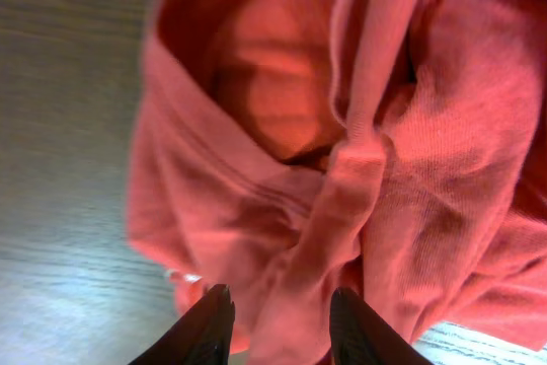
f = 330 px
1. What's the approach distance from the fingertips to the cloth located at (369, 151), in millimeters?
22
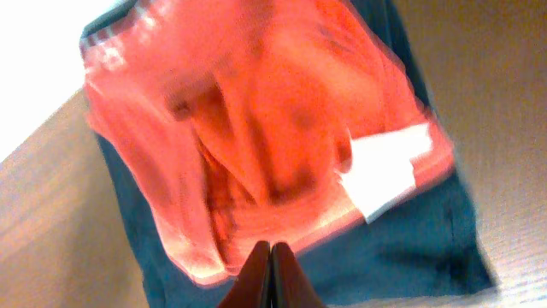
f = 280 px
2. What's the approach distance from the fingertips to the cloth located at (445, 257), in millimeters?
70
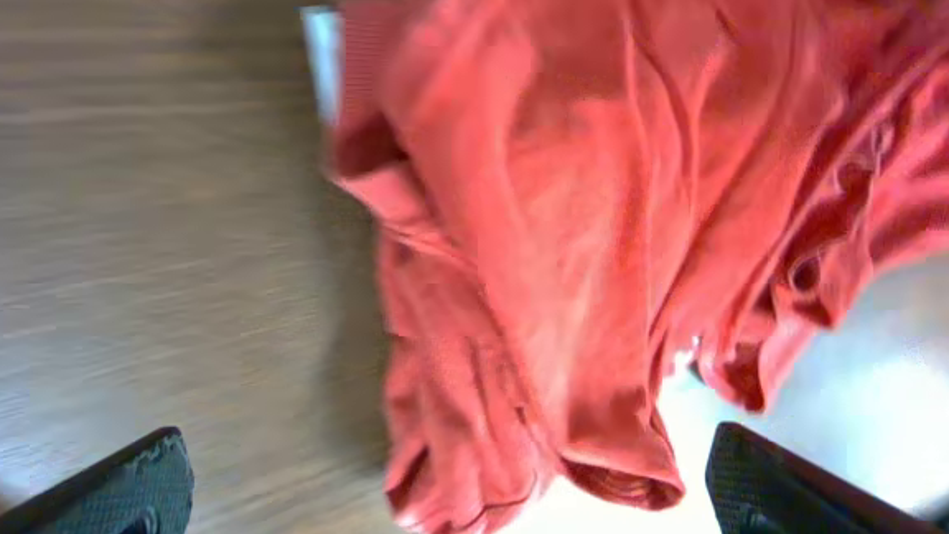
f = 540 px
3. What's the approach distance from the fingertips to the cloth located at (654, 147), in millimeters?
116
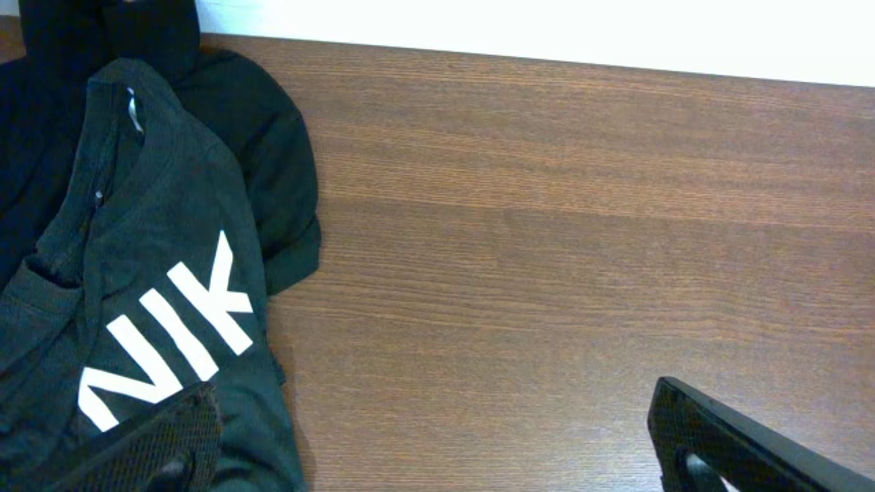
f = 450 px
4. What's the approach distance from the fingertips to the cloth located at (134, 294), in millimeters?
217
